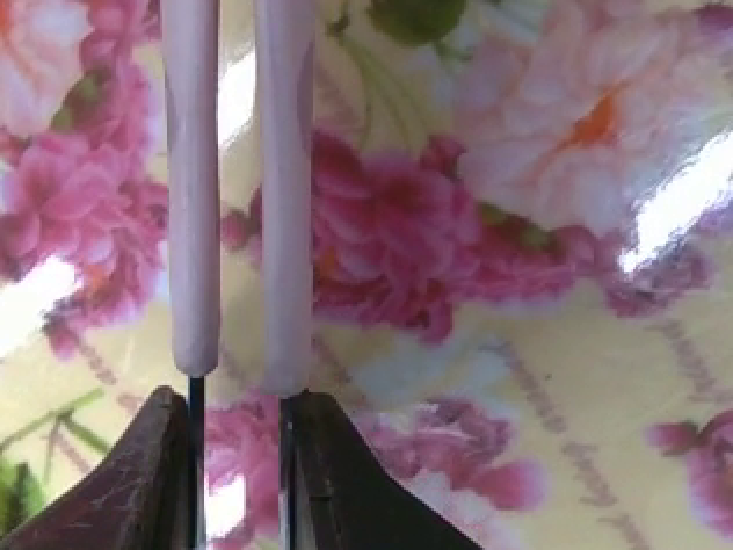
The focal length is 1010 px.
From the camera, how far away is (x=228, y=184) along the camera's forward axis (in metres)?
0.14

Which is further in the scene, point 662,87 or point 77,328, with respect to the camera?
point 77,328

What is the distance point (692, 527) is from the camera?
0.15m

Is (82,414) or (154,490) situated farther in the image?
(82,414)

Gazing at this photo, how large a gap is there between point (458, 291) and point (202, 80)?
4.9 centimetres

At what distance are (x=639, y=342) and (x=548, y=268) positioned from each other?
0.66 inches

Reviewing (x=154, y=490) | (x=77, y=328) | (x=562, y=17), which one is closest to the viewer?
(x=154, y=490)

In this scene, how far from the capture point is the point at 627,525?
0.16 meters

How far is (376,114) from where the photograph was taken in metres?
0.13

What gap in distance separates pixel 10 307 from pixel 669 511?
10.6 cm

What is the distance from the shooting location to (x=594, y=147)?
0.13 meters

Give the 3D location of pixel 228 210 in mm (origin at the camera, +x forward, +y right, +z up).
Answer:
(143, -20, 9)

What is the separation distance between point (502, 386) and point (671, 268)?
0.096ft

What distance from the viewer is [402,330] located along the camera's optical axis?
14.7 centimetres

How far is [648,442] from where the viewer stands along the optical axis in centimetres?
14.9

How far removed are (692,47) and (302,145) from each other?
0.05m

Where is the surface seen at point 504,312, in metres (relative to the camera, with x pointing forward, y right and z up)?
(0.143, 0.019, -0.005)

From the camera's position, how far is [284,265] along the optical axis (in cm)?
12.5

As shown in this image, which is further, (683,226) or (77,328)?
(77,328)

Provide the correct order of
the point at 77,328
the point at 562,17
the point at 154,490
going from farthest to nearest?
the point at 77,328 > the point at 562,17 > the point at 154,490

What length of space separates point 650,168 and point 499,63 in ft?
0.08

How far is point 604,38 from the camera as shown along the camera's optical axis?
126mm

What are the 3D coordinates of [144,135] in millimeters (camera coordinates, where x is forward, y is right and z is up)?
(140, -32, 20)
